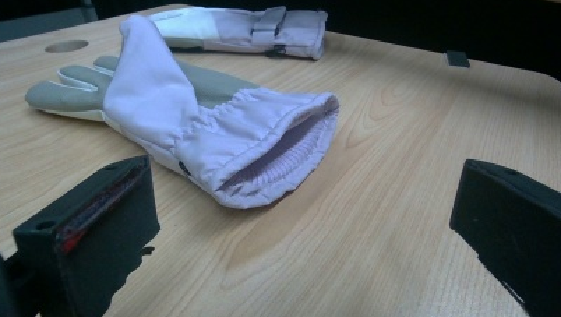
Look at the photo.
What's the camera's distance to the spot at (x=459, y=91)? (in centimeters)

It's about 28.9 cm away.

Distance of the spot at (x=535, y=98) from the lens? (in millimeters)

Approximately 278 mm.

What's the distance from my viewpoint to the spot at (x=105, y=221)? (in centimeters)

6.6 cm from the camera.

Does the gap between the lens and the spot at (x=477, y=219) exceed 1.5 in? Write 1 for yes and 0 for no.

1

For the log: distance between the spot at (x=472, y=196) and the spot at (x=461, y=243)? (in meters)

~0.086 m

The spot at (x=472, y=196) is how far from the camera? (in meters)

0.084 m.

